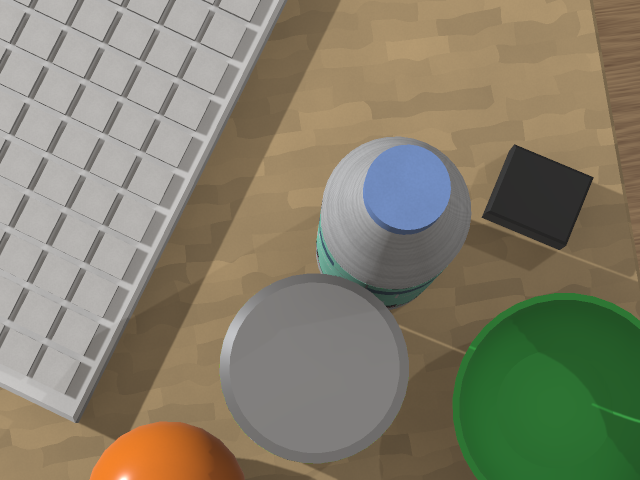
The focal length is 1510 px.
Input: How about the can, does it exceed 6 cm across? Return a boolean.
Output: true
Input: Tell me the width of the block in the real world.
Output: The real-world width of the block is close to 4.0 cm.
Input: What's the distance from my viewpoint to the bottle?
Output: The photo places the bottle at a depth of 52.1 cm.
